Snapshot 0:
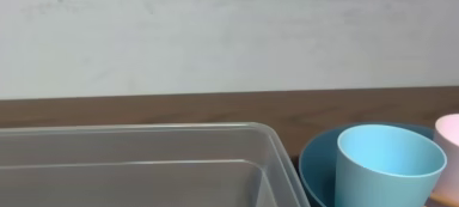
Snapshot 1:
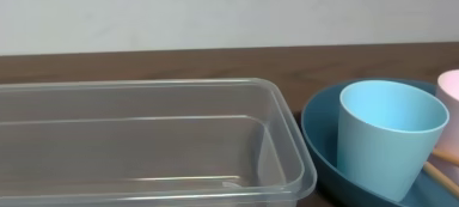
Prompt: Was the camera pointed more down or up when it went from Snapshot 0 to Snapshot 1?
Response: down

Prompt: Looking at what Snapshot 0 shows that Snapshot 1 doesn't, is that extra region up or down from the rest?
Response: up

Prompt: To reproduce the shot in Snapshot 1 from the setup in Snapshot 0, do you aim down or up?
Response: down

